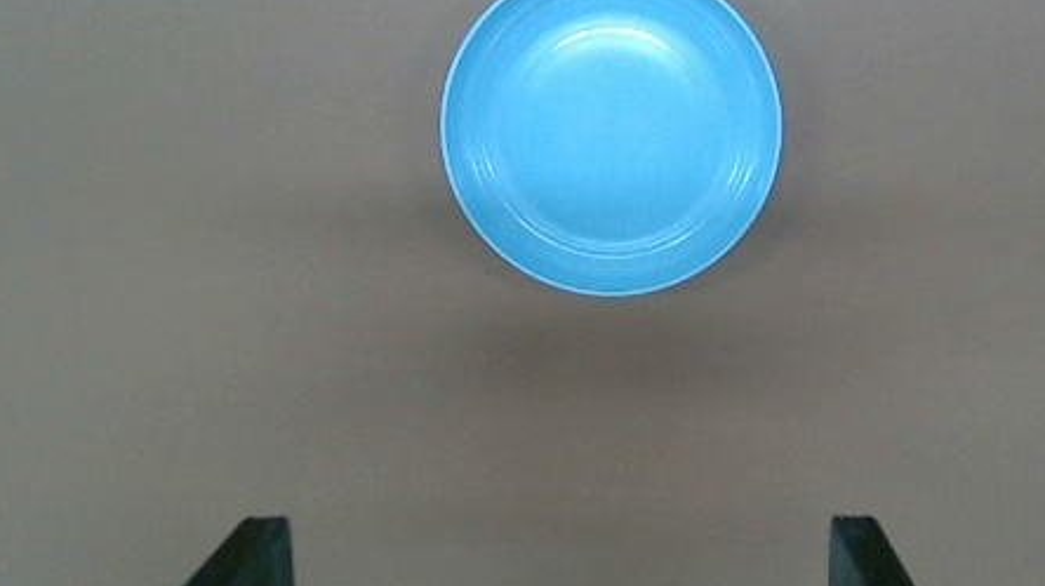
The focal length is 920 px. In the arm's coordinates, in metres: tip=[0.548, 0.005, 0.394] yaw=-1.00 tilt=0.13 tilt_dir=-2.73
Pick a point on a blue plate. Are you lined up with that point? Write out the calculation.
Blue plate: pixel (613, 128)
Going straight down, the gripper lands at: (617, 152)
Error right in the picture ≈ -0.002 m
Error up in the picture ≈ 0.015 m
Picture right, in the arm's axes = (cos(yaw), sin(yaw)) = (cos(-1.00), sin(-1.00)) = (0.540, -0.841)
Picture up, in the arm's axes = (-sin(yaw), cos(yaw)) = (0.841, 0.540)
Move = error right × picture right + error up × picture up = -0.002 × (0.540, -0.841) + 0.015 × (0.841, 0.540) = (0.012, 0.010) m
Goal = tip + move = (0.548, 0.005) + (0.012, 0.010) = (0.560, 0.015) m
Length of the move = √(0.012² + 0.010²) = 0.016 m
Lined up (within 0.02 m)? 0.016 < 0.02, so yes
